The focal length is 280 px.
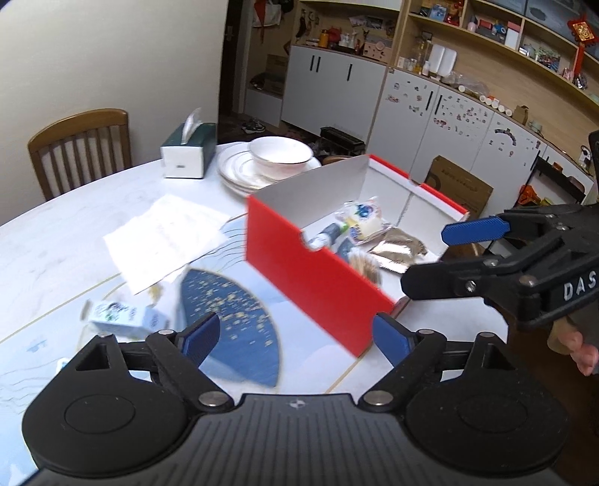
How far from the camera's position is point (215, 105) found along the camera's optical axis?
123.8 cm

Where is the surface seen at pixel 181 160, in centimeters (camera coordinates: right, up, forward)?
(-22.7, 17.4, 50.0)

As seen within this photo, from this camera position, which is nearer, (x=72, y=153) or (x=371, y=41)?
(x=72, y=153)

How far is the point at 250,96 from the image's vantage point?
108.71 inches

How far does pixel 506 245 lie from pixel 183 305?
6.472ft

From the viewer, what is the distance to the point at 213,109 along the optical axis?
49.02 inches

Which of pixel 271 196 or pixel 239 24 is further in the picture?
pixel 239 24

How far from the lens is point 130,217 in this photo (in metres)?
0.422

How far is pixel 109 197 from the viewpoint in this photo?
45.3 centimetres

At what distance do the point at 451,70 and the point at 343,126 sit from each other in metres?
1.018

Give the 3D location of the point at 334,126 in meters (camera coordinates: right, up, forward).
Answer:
(0.314, 1.037, 2.204)

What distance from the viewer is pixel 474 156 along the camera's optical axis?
4.907 ft

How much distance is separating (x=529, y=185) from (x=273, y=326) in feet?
5.922

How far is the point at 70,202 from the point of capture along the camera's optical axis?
42.5 centimetres

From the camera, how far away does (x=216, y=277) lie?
14.35 inches

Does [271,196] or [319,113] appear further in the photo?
[319,113]

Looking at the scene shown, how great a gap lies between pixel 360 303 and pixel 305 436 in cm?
22.7

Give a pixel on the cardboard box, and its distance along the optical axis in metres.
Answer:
(318, 269), 0.290 metres
